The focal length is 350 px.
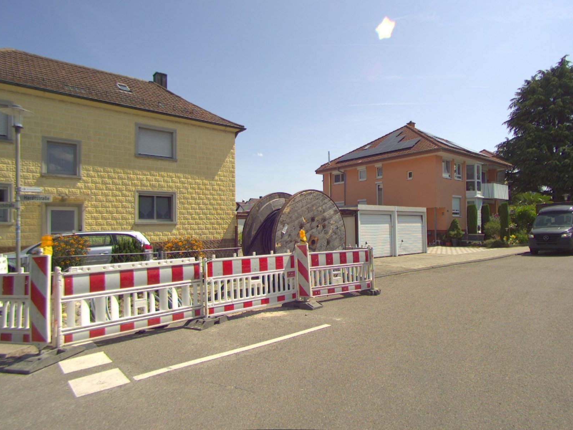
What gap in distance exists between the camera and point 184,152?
17.0 meters

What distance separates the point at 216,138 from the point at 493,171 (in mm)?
27688

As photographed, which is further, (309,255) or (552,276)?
(552,276)

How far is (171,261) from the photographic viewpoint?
32.8 ft

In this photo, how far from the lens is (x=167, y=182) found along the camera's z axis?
16442 mm

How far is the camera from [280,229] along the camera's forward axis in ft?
25.6

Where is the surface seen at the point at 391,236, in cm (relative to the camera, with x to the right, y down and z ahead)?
(538, 106, 1820)

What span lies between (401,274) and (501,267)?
398 cm

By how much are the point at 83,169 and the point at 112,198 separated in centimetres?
155

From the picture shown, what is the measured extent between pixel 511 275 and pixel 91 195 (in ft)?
50.4

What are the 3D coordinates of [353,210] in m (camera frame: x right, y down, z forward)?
(3.12, -0.22, 16.43)

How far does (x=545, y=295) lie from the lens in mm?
7502

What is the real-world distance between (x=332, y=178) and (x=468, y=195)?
39.4 feet

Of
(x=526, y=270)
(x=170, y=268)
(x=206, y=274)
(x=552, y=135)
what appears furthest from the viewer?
(x=552, y=135)

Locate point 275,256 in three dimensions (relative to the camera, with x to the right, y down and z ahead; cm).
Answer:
(-22, 80, 719)

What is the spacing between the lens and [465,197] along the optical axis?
2927 cm

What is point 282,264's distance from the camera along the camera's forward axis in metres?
7.32

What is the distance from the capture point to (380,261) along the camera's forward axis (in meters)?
14.8

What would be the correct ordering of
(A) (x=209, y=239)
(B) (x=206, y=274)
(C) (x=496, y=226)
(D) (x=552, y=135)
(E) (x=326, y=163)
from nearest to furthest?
(B) (x=206, y=274) → (A) (x=209, y=239) → (C) (x=496, y=226) → (E) (x=326, y=163) → (D) (x=552, y=135)

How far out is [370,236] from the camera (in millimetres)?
17180

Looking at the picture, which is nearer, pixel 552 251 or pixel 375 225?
pixel 375 225

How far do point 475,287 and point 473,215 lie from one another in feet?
65.8
